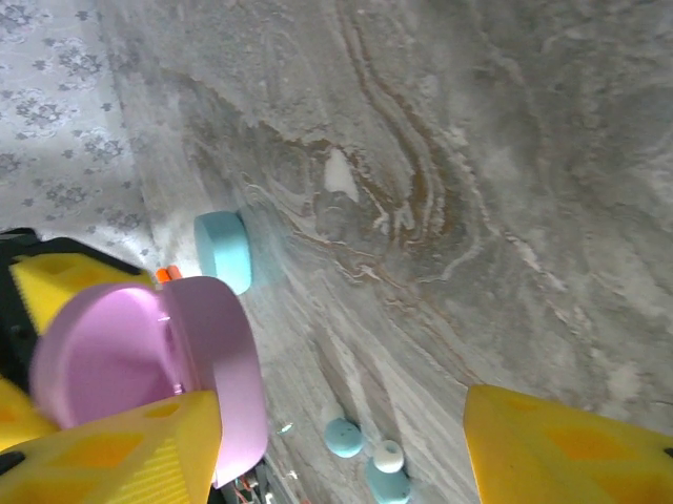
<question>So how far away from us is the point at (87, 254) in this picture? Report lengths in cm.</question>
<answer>14.8cm</answer>
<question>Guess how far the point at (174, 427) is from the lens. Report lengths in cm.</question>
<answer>7.2cm</answer>
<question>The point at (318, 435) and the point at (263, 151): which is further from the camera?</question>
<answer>the point at (318, 435)</answer>
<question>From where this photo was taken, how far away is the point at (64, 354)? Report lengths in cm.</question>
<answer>8.9cm</answer>
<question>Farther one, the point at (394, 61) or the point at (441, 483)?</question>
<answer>the point at (441, 483)</answer>
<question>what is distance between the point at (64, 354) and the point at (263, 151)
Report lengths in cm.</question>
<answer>13.6cm</answer>
